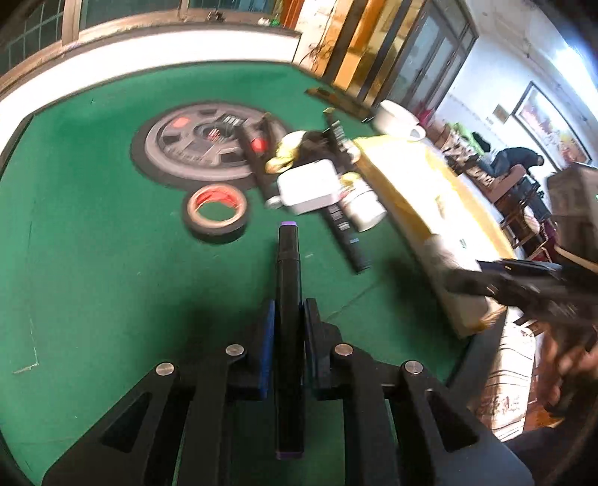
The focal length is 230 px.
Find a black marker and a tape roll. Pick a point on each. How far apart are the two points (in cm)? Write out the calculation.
Black marker: pixel (333, 215), depth ≈ 21.6 cm
Tape roll: pixel (206, 230), depth ≈ 17.5 cm
Offset across the image ≈ 10.9 cm
Depth offset = 21.6 - 17.5 = 4.1 cm
Straight-line distance = √(offset across the image² + depth offset²) = √(10.9² + 4.1²) = 11.6 cm
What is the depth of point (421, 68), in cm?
205.0
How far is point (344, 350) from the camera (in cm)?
7.7
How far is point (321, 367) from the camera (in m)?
0.072
